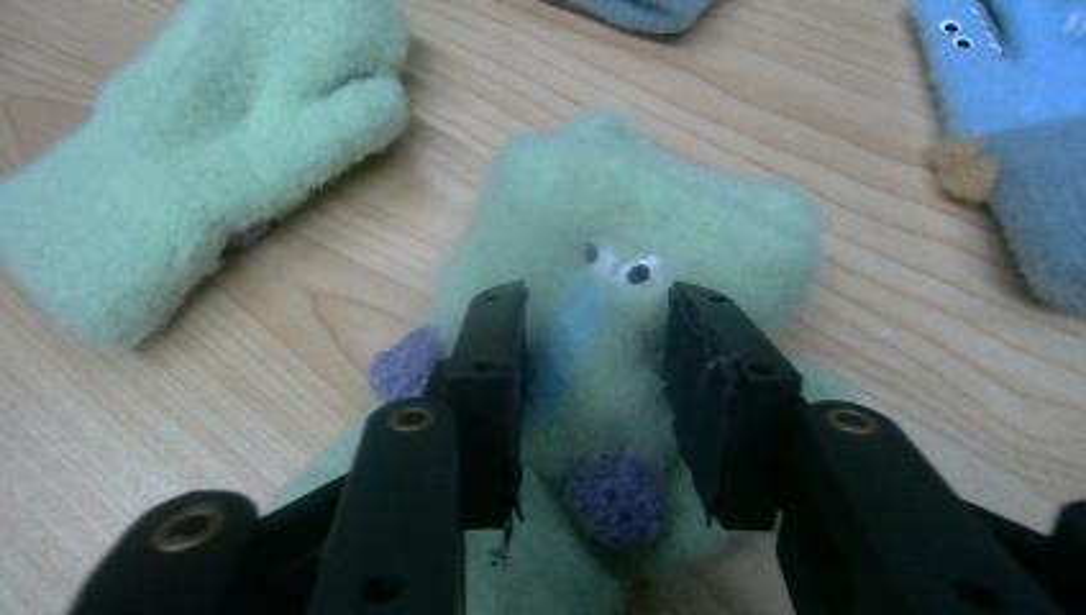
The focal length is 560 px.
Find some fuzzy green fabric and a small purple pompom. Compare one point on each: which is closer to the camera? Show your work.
Fuzzy green fabric: pixel (257, 101), depth ≈ 13.2 cm
Small purple pompom: pixel (613, 490), depth ≈ 8.4 cm
Comparison: 8.4 < 13.2
Closer: small purple pompom
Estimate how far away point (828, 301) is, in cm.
12.5
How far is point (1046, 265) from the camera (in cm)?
11.2
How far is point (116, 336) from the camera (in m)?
0.12
